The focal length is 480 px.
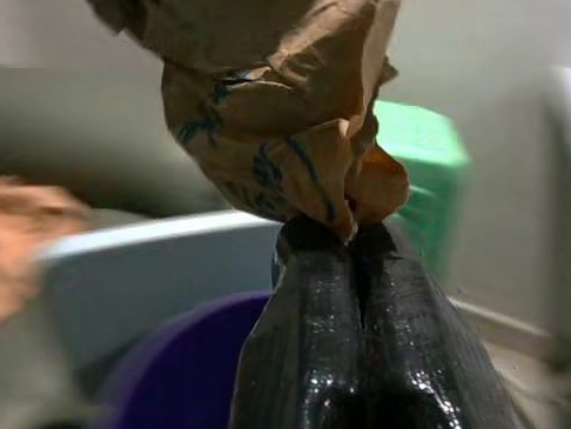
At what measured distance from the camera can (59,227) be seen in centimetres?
79.8

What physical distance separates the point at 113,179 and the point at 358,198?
807 mm

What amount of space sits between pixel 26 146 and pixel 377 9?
91.5cm

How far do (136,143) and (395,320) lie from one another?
0.82 metres

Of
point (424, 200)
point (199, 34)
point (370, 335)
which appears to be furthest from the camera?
point (424, 200)

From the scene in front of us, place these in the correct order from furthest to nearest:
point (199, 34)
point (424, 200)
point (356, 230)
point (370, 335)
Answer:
point (424, 200)
point (199, 34)
point (356, 230)
point (370, 335)

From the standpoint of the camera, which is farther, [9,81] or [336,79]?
[9,81]

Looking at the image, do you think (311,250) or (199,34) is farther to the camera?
(199,34)

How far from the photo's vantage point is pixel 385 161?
87 millimetres

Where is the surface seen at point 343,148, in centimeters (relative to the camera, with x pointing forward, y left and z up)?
(7.9, -1.0, 1.1)

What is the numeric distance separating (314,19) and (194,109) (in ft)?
0.13

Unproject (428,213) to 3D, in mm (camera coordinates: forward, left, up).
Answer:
(832, -251, 2)

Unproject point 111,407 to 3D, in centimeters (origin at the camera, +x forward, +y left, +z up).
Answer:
(36.1, 12.7, -14.1)

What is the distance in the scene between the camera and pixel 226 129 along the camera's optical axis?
0.10 m

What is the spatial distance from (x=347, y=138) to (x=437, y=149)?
0.79m

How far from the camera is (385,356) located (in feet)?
0.19

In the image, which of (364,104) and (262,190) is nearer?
(364,104)

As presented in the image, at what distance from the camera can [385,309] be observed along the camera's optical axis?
0.07 m

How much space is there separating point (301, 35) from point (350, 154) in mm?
25

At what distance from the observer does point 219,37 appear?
10.4cm

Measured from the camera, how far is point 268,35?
9.6 cm

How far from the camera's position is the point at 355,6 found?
81 millimetres

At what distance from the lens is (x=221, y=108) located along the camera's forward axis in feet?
0.33
